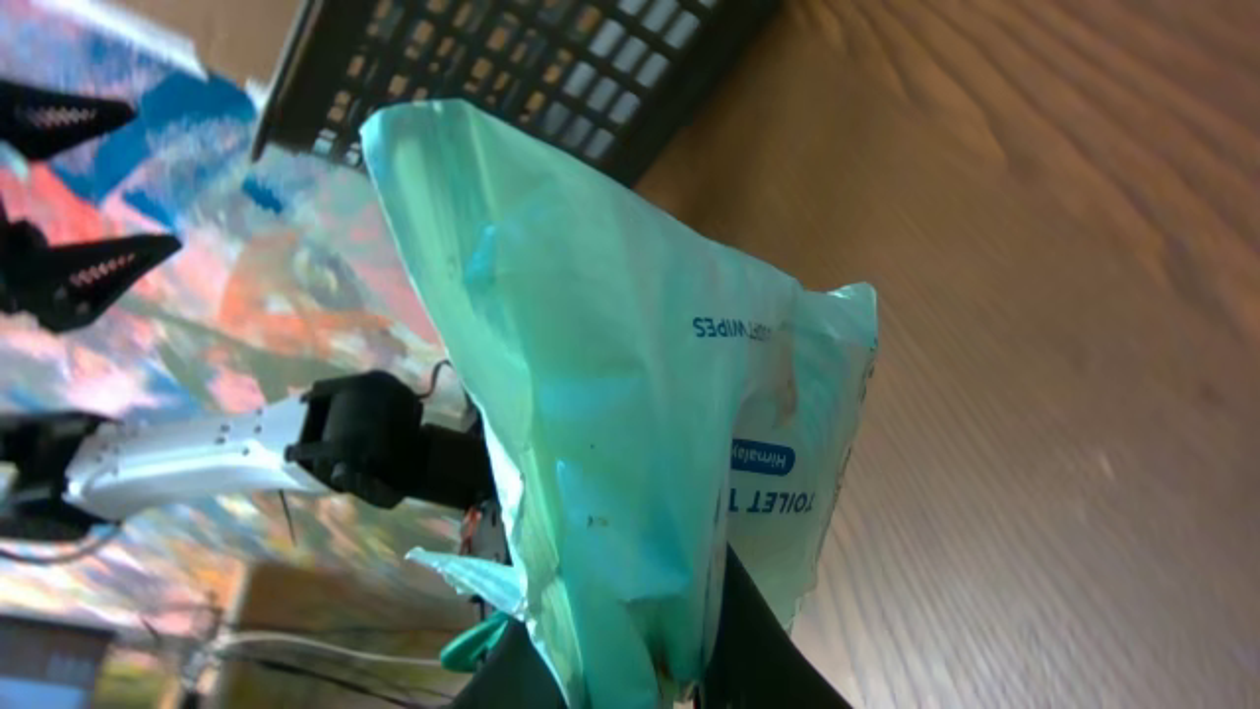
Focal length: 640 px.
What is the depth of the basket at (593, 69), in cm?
45.8
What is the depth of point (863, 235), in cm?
32.9
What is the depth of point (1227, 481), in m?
0.184
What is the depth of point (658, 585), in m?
0.067
